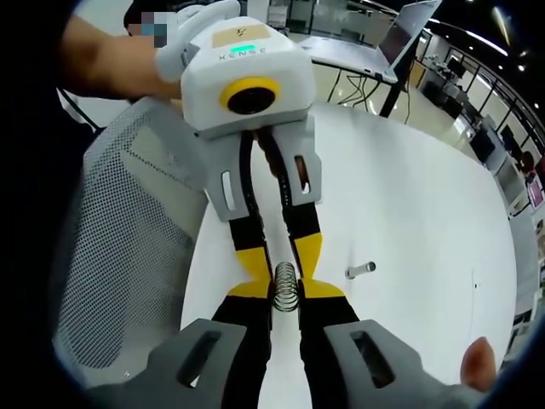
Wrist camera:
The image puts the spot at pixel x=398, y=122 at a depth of 420 mm.
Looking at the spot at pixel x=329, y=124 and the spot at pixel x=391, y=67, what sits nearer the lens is the spot at pixel x=391, y=67.
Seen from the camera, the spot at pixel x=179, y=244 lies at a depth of 262 mm.
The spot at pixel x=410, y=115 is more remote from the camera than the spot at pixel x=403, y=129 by 1565 mm.
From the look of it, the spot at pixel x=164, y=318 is 201 mm from the camera.
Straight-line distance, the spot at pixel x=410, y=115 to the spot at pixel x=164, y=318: 3165 mm.
